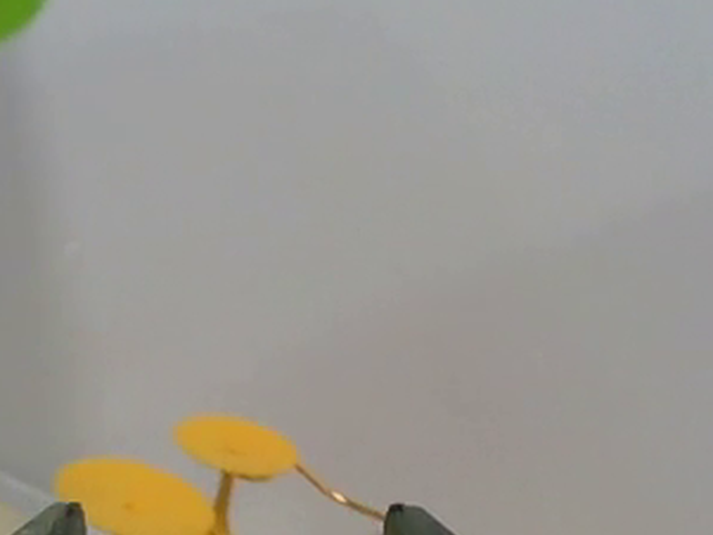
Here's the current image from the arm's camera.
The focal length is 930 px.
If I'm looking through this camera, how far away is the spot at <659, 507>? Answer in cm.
68.8
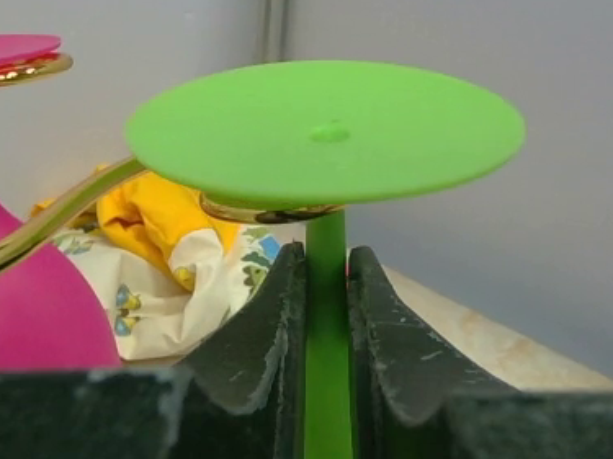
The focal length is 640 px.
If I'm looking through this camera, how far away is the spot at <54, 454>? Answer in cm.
3.3
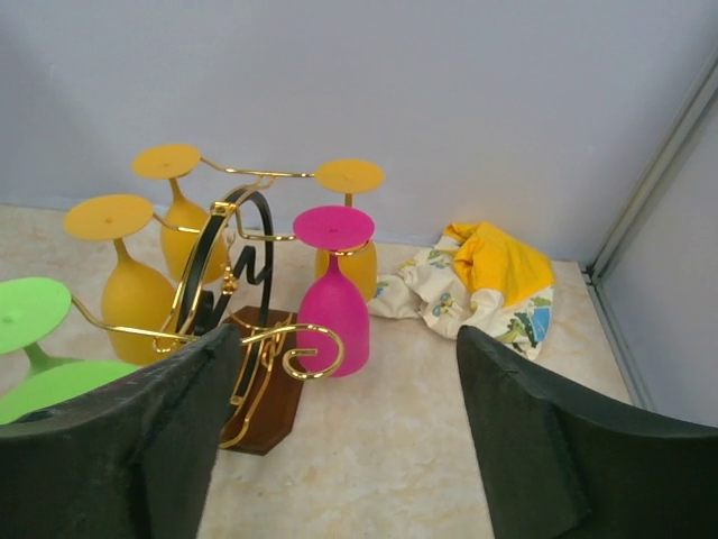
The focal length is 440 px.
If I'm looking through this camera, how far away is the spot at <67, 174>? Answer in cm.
79.8
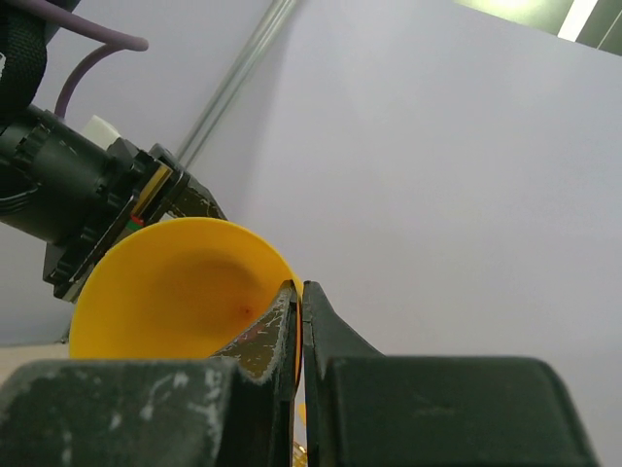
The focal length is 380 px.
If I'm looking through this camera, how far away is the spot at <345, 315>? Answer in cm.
65.5
